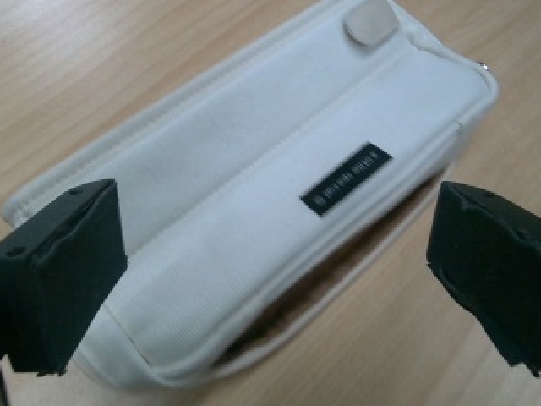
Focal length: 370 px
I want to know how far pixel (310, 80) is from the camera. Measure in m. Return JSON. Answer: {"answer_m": 0.213}
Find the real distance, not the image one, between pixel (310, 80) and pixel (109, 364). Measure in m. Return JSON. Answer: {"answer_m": 0.177}
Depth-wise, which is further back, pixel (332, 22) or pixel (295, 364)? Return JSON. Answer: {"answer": "pixel (332, 22)"}
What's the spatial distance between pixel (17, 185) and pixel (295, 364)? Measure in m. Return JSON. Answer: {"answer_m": 0.160}
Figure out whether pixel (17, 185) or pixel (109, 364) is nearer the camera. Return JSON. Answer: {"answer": "pixel (109, 364)"}
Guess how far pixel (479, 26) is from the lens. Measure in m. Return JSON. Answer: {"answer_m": 0.245}
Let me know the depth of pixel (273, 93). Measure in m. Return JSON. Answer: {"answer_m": 0.206}
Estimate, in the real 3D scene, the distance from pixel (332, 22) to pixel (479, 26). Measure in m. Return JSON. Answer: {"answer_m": 0.098}
